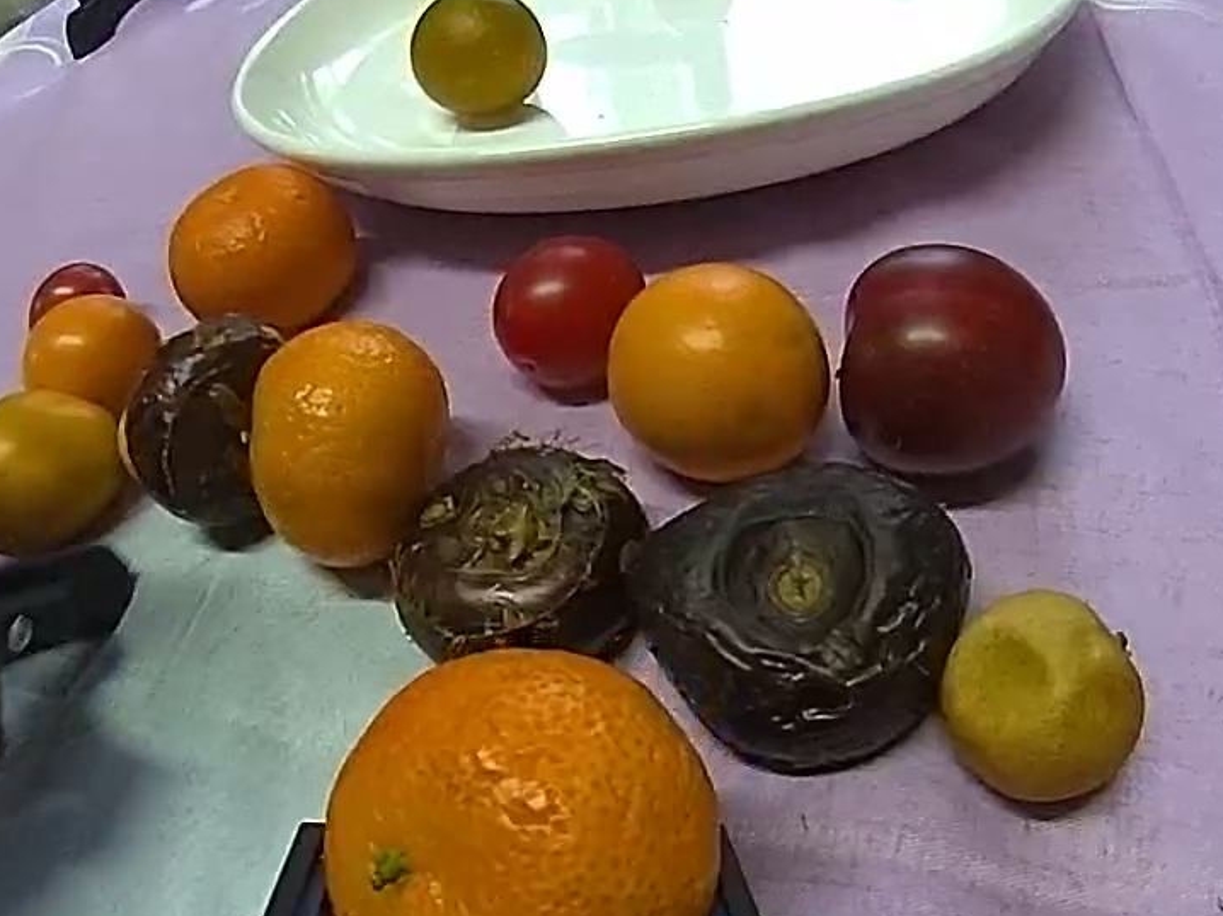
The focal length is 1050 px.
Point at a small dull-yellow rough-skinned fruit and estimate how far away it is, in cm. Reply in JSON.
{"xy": [1043, 692], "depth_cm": 11.8}
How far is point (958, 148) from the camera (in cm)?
22.6
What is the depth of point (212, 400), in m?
0.186
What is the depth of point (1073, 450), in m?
0.164
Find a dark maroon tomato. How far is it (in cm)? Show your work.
Pixel: (561, 300)
Endpoints: (531, 381), (591, 237)
Apparent size = √((591 − 531)² + (381 − 237)²) = 156 px
Real size ≈ 3.1 cm
Distance = focal length × real size ÷ apparent size = 1050 × 3.1 ÷ 156 = 20.9 cm
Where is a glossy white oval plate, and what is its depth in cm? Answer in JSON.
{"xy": [864, 0], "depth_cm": 27.7}
